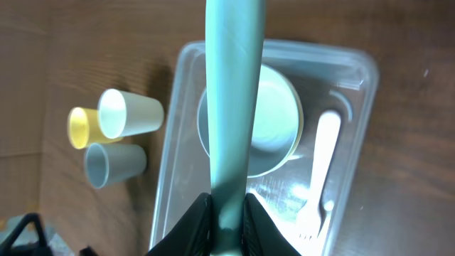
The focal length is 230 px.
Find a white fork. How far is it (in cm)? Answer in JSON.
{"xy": [308, 215], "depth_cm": 26.5}
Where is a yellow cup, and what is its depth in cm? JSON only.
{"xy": [86, 134], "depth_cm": 40.2}
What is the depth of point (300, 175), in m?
0.27
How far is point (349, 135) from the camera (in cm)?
24.1
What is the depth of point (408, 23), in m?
0.21
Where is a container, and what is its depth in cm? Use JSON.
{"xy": [330, 73], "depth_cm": 25.0}
